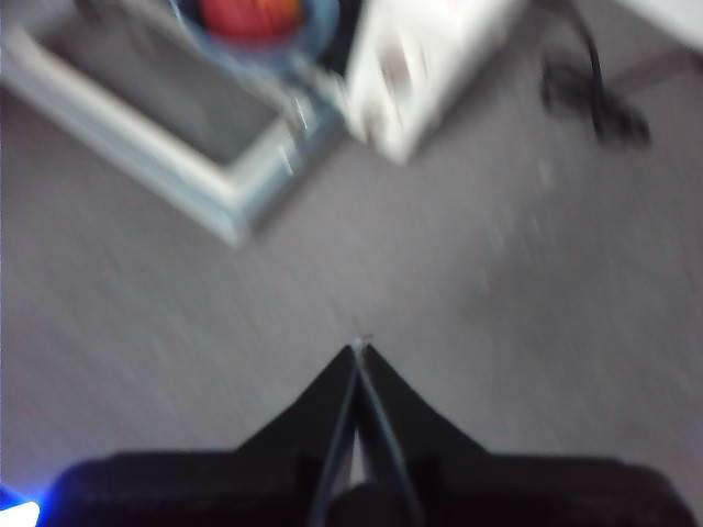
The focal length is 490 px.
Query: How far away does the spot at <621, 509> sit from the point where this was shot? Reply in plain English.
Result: Roughly 53 mm from the viewpoint.
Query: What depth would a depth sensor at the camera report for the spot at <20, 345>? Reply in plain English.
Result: About 397 mm.
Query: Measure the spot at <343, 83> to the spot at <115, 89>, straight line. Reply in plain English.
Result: Best guess: 216 mm.
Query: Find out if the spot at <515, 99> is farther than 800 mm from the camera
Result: Nope.
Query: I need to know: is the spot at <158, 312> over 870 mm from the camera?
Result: Nope.
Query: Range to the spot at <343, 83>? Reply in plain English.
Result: It's roughly 435 mm from the lens.
